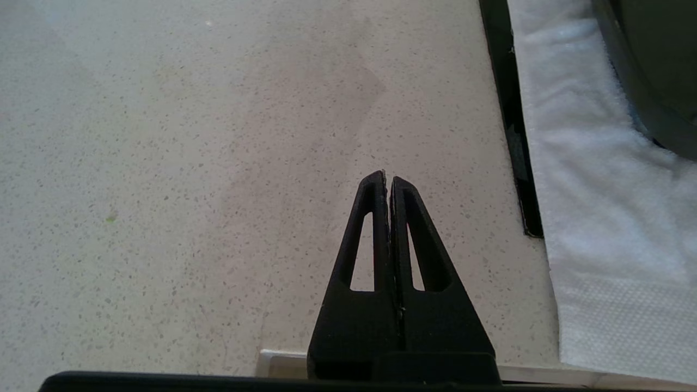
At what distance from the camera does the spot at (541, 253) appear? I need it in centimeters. ~27.5 centimeters.
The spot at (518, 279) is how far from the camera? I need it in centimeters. ~26.8 centimeters.
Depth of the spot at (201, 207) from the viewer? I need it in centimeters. ~30.0 centimeters.
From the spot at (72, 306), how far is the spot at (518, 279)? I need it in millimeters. ~339 millimeters.
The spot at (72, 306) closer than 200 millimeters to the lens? No.
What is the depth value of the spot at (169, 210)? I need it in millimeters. ~300 millimeters.
